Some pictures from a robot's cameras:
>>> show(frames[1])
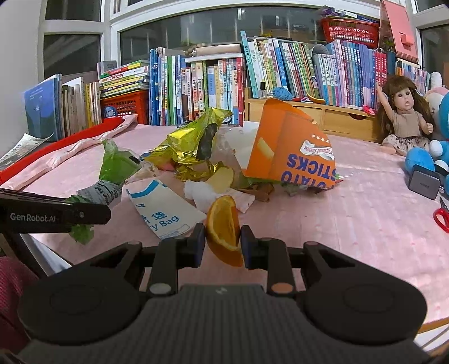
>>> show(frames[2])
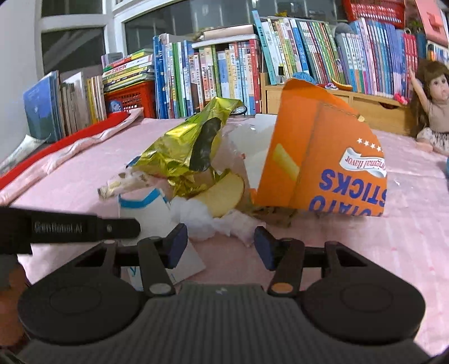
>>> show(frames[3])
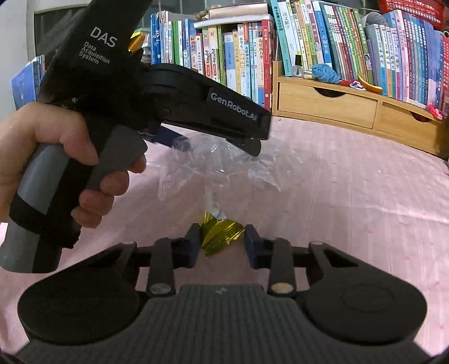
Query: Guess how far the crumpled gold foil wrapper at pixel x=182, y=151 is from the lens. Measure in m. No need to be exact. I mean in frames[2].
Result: Somewhere near 0.20 metres.
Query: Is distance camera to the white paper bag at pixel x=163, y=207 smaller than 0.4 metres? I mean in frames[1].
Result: Yes.
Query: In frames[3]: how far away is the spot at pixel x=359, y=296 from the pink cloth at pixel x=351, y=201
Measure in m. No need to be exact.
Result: I get 0.18 metres.
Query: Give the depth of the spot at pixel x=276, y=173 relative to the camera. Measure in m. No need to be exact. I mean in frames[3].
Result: Close to 0.24 metres.
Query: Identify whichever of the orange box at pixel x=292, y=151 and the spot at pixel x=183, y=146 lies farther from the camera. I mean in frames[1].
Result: The spot at pixel x=183, y=146, I'd say.
